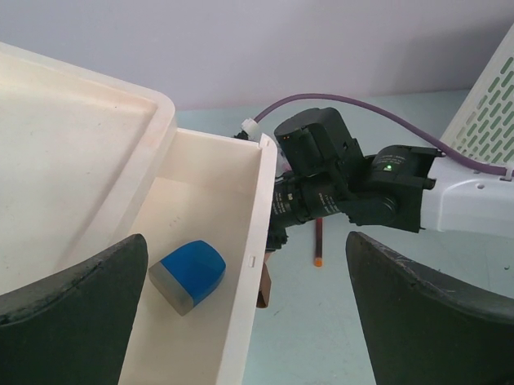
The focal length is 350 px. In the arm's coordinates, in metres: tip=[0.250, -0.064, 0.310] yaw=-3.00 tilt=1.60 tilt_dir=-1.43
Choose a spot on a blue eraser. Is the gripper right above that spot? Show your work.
Blue eraser: at (186, 275)
Going straight down, the gripper lands at: (235, 317)
Error right in the picture ≈ -0.037 m
Error up in the picture ≈ 0.049 m
Picture right, in the arm's axes = (cos(yaw), sin(yaw)) = (cos(-3.00), sin(-3.00)) = (-0.990, -0.141)
Picture up, in the arm's axes = (-sin(yaw), cos(yaw)) = (0.141, -0.990)
Move = error right × picture right + error up × picture up = -0.037 × (-0.990, -0.141) + 0.049 × (0.141, -0.990) = (0.044, -0.043) m
Goal = tip + move = (0.250, -0.064) + (0.044, -0.043) = (0.294, -0.107) m
Distance to move = √(0.044² + (-0.043)²) = 0.062 m
Lined up (within 0.02 m)? 0.062 ≥ 0.02, so no
